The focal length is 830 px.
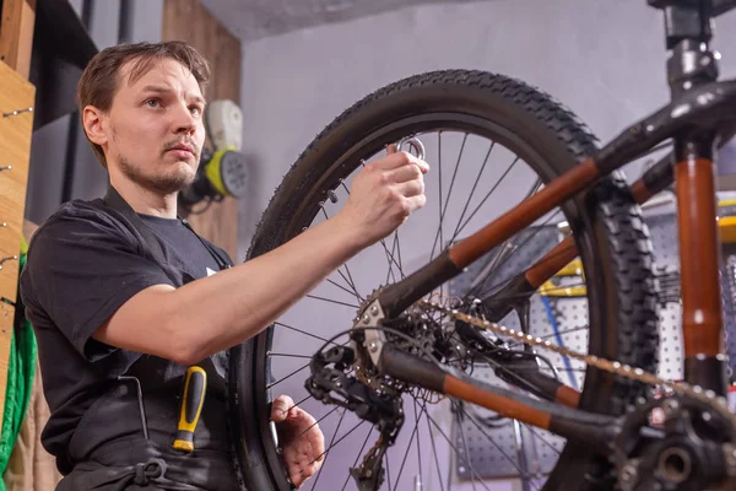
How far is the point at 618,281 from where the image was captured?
29.9 inches

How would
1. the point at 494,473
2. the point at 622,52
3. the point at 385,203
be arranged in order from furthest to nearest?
the point at 622,52 > the point at 494,473 > the point at 385,203

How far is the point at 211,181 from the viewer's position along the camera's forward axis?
2.75 metres

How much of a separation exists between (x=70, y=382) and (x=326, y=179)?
411mm

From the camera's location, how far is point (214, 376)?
43.8 inches

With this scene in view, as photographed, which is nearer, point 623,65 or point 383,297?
point 383,297

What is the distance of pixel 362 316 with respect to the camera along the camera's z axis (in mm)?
896

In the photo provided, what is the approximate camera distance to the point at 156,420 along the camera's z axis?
1021 millimetres

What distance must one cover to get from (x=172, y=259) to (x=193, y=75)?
0.33 m

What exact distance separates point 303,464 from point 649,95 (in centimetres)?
200

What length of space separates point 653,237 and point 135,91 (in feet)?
5.11

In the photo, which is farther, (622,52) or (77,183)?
(622,52)

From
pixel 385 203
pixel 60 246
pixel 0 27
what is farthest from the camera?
pixel 0 27

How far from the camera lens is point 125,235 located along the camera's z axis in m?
1.05

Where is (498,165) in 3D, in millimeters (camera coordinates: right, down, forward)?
(432, -266, 2750)

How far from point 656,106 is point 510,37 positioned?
1.91 ft

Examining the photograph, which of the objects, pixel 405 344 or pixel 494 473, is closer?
pixel 405 344

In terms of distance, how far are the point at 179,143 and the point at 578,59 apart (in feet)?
6.38

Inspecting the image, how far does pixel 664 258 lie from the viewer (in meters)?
2.27

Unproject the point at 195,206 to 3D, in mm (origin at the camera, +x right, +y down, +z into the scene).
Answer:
(-612, -137, 2951)

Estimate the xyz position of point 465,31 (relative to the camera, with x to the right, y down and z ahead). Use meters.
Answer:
(0.35, -0.77, 3.00)

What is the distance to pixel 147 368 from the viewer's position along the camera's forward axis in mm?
1048

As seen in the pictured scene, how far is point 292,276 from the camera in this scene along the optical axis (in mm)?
839
